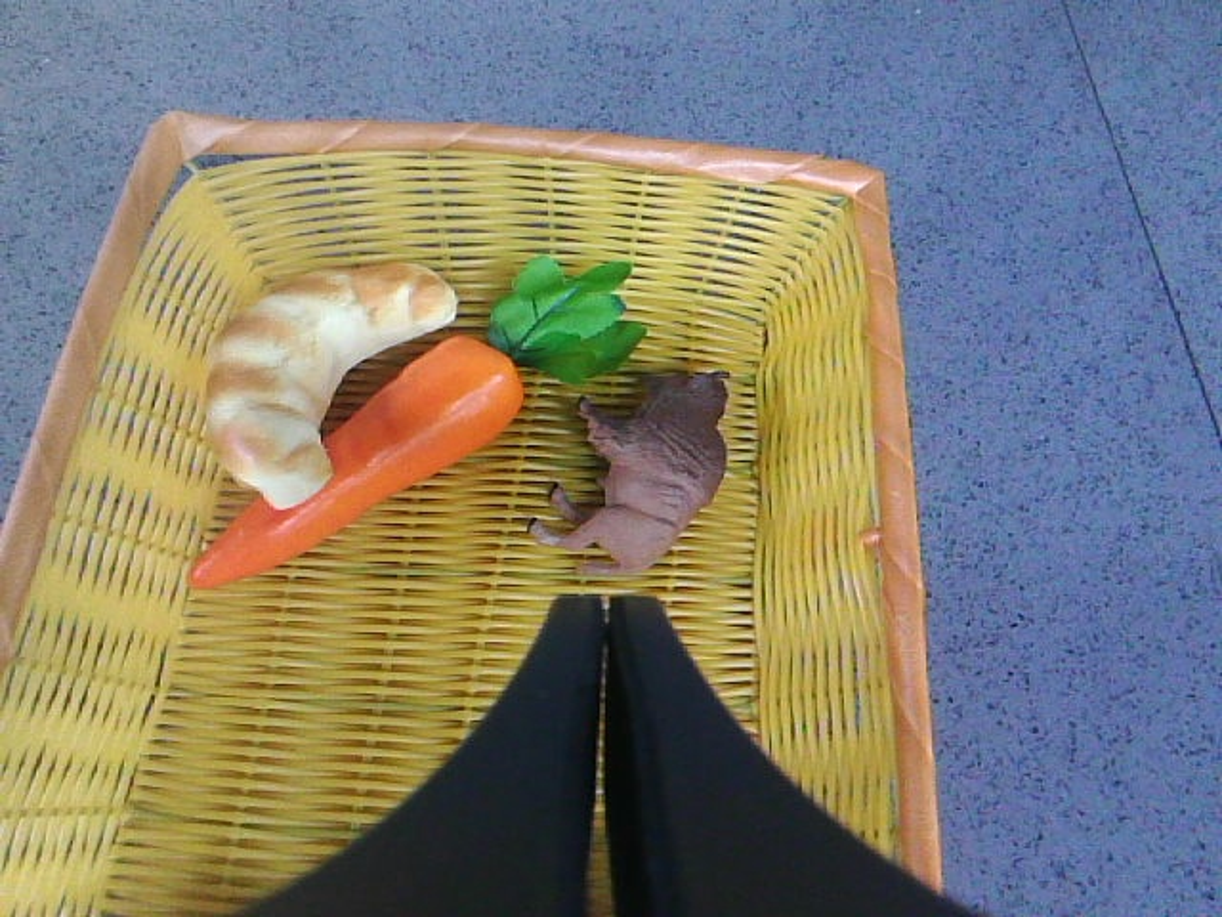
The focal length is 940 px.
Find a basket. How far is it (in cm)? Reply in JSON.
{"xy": [201, 744], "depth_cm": 33.4}
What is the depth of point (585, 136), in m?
0.368
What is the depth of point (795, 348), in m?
0.385
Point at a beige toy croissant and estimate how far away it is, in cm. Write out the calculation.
Pixel: (281, 358)
Endpoints: (225, 469), (384, 264)
Span in pixels = sqrt((384 - 225)^2 + (469 - 264)^2) = 259 px
True span ≈ 10.0 cm
Depth = focal length * true span / span in pixels = 940 * 10.0 / 259 = 36.3 cm
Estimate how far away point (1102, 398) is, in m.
0.415
